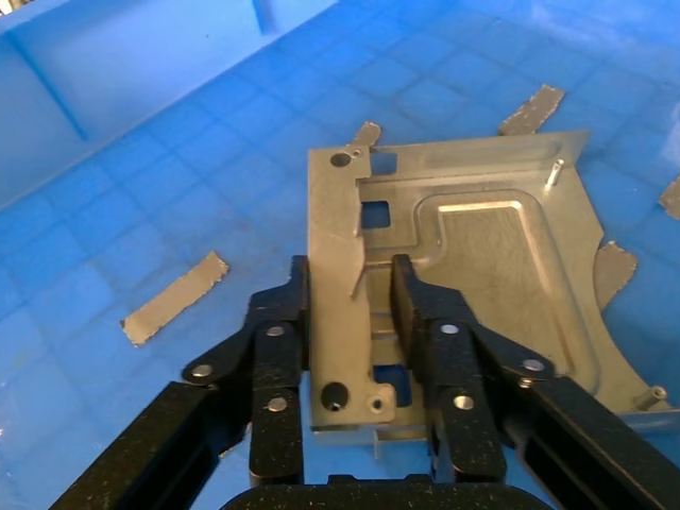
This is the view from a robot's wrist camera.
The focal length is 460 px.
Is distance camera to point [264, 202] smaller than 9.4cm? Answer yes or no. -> No
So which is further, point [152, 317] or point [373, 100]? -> point [373, 100]
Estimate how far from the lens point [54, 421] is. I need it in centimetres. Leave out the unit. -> 18.1
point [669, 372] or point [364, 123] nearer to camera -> point [669, 372]
